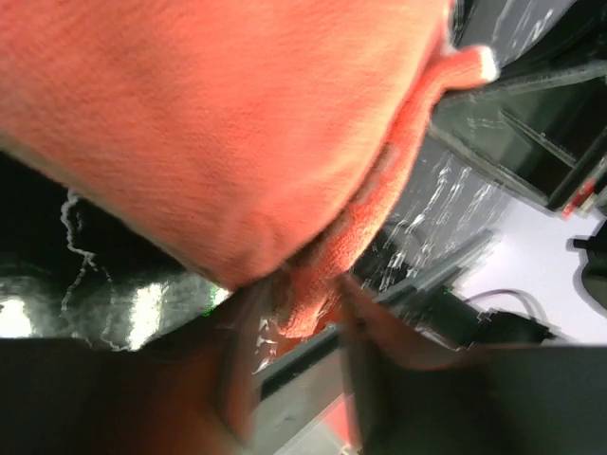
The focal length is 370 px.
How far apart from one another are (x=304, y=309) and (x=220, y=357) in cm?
8.4

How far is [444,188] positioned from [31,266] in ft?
0.923

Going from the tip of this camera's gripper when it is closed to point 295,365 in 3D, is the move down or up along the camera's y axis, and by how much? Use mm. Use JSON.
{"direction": "down", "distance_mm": 79}

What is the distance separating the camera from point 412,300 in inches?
16.95

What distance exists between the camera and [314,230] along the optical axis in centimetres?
13.5

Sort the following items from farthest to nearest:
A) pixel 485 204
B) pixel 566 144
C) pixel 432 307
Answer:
pixel 432 307 > pixel 485 204 > pixel 566 144

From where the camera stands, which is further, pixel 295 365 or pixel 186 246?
pixel 295 365

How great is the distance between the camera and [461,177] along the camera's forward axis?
320 millimetres

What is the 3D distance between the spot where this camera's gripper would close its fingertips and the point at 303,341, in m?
0.129

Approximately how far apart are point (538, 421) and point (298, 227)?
3.97 inches

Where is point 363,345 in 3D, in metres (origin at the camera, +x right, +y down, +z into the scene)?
(0.012, 0.024, 0.076)

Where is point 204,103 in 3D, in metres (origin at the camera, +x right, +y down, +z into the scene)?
(-0.023, -0.029, 0.083)

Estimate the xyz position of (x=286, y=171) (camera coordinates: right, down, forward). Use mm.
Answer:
(-5, -17, 108)

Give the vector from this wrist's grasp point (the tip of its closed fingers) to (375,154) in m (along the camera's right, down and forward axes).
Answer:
(0.029, -0.048, -0.009)

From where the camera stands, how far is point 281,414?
0.296m

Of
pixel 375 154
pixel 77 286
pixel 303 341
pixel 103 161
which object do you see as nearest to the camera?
pixel 103 161

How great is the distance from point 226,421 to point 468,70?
0.484ft

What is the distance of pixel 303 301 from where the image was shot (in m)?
0.148

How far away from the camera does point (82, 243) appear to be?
0.098 meters

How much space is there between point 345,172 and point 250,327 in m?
0.062

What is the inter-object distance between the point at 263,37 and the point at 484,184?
1.213 ft

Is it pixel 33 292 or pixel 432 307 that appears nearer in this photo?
pixel 33 292

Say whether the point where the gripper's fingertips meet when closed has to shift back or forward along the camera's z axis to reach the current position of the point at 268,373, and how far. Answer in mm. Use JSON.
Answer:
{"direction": "forward", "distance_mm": 99}

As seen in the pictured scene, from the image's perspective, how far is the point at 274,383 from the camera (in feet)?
0.849

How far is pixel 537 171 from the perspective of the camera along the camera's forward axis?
182 mm

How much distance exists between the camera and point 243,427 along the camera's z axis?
0.296 feet
